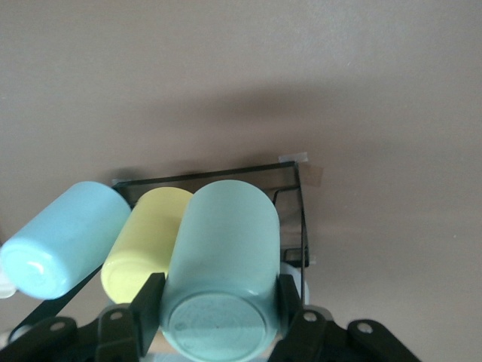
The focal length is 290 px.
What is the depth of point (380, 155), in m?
0.297
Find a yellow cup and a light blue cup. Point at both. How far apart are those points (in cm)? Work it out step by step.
Yellow cup: at (141, 252), depth: about 19.5 cm
Light blue cup: at (220, 316), depth: about 12.7 cm
Offset across the image: about 5.9 cm
Depth offset = 19.5 - 12.7 = 6.8 cm
Straight-line distance = sqrt(offset across the image^2 + depth offset^2) = sqrt(5.9^2 + 6.8^2) = 9.0 cm
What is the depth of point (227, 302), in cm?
12.4
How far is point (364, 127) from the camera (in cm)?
28.9
